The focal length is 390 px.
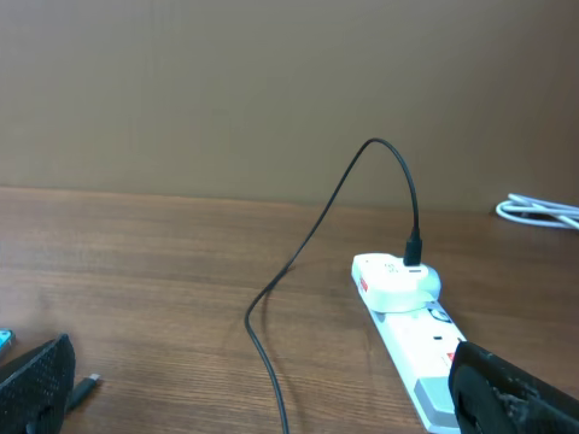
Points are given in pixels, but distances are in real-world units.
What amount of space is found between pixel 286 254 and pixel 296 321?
126 mm

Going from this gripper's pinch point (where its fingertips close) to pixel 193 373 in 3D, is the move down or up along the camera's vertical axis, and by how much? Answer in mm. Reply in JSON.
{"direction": "down", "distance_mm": 95}

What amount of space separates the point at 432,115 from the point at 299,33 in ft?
0.743

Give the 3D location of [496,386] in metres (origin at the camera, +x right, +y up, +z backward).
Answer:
(0.041, -0.033, -0.080)

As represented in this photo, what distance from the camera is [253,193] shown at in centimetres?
65.1

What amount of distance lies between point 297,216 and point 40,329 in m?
0.366

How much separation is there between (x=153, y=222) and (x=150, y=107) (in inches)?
7.13

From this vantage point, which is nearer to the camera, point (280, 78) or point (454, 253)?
point (454, 253)

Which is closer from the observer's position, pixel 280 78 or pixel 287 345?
pixel 287 345

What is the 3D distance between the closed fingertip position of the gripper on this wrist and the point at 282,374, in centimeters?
25.0

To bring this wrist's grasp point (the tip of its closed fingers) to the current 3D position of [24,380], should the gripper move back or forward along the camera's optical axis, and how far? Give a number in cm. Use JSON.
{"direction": "back", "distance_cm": 2.3}

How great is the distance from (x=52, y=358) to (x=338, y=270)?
0.406 metres

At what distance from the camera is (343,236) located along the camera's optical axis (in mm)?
548

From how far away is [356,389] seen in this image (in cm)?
31.7

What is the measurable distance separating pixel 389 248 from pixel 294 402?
0.277 m

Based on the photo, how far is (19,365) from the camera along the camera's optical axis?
0.072 metres

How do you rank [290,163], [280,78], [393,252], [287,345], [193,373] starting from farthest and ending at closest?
[290,163], [280,78], [393,252], [287,345], [193,373]

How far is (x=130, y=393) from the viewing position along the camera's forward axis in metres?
0.297

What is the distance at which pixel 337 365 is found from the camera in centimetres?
33.8

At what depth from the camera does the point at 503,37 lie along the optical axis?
54.0cm

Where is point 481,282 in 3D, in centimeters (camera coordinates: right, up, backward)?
(22.1, -7.6, -46.6)

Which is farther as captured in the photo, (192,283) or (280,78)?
(280,78)

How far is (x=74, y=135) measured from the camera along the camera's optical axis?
2.017 ft

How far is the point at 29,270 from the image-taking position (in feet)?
1.421

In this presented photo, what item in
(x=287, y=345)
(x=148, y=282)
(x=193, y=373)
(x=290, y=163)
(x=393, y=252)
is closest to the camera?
(x=193, y=373)

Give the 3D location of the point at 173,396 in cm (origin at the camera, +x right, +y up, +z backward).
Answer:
(-9.0, -13.9, -29.8)

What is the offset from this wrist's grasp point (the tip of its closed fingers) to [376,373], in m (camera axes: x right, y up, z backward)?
(0.080, -0.097, -0.239)
